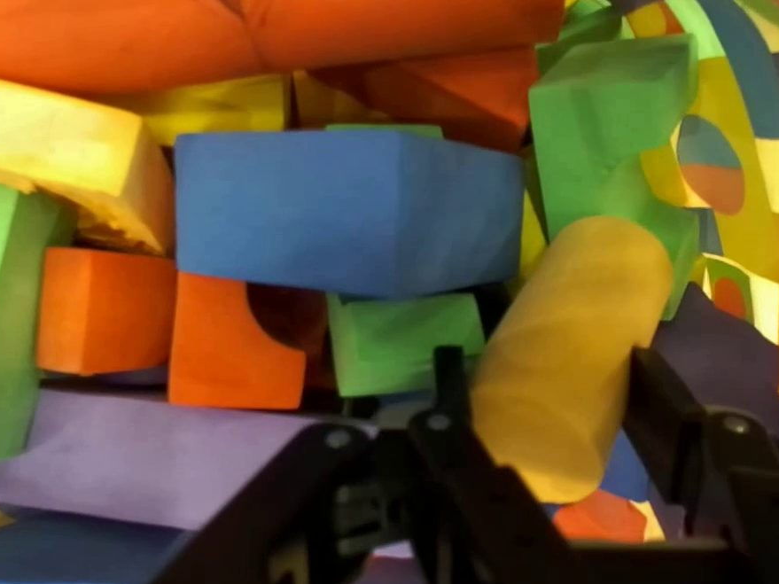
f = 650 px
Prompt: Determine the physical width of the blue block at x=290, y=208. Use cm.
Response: 4.0 centimeters

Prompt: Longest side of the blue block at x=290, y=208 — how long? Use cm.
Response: 10.1 centimeters

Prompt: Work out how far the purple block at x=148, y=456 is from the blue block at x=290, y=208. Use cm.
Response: 9.8 centimeters

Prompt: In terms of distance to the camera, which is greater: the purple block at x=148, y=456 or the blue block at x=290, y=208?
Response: the purple block

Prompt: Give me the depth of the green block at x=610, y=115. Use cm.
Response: 18.0 centimeters

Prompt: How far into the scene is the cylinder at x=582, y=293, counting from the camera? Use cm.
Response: 16.8 centimeters

